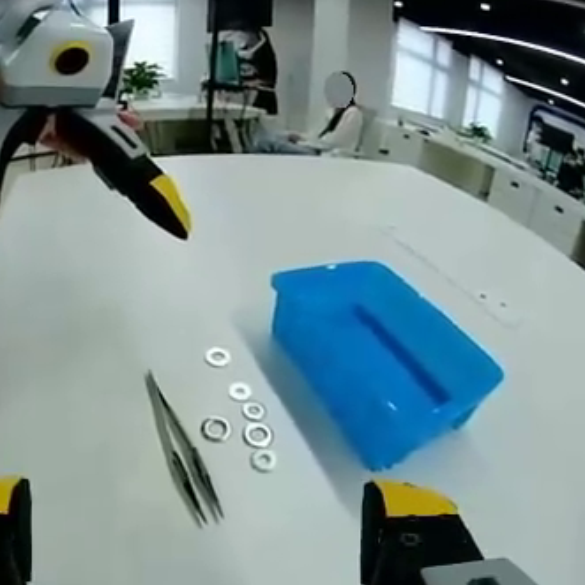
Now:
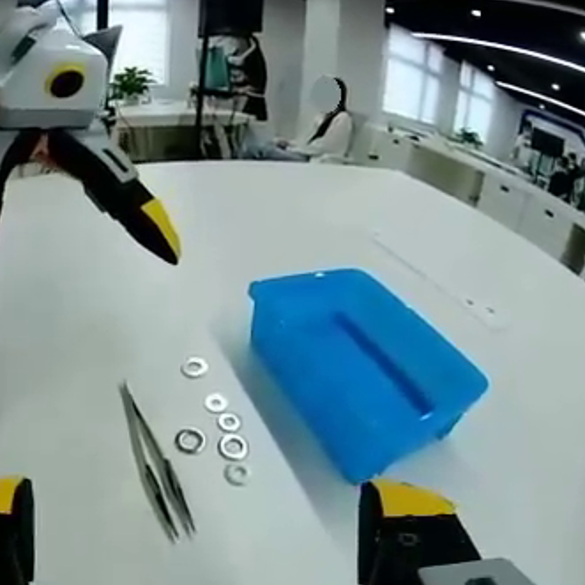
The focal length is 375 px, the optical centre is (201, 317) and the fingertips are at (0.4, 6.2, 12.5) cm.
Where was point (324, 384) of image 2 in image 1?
[345, 374]
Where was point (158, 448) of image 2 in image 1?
[185, 436]
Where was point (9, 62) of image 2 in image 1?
[15, 42]
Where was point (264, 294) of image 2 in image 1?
[285, 285]
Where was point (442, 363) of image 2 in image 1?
[459, 355]
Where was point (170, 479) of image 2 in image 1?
[197, 466]
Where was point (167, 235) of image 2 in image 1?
[176, 210]
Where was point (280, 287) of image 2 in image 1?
[300, 278]
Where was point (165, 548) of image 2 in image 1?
[191, 534]
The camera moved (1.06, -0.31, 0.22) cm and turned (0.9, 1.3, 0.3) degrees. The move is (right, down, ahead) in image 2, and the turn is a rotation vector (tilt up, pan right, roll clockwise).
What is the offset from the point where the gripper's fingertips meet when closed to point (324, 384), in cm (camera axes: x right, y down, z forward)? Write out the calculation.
Match in image 1: (345, 374)
Lens distortion: too large to triangulate
Depth by eye ≈ 21.5 cm
Right of the camera ≈ 7.4 cm
Down from the camera ≈ 4.0 cm
From the fingertips = (right, down, depth) - fingertips = (7.4, 4.0, 21.5) - (0.4, 6.2, 12.5) = (7.0, -2.2, 9.0) cm
Would closing now pinch that exact spot? no
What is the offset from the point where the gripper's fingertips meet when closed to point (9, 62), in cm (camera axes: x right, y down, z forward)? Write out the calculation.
Match in image 1: (15, 42)
Lens distortion: too large to triangulate
Depth by eye ≈ 17.4 cm
Right of the camera ≈ -12.2 cm
Down from the camera ≈ -16.3 cm
From the fingertips = (right, down, depth) - fingertips = (-12.2, -16.3, 17.4) - (0.4, 6.2, 12.5) = (-12.6, -22.5, 4.9) cm
Would closing now pinch that exact spot? no
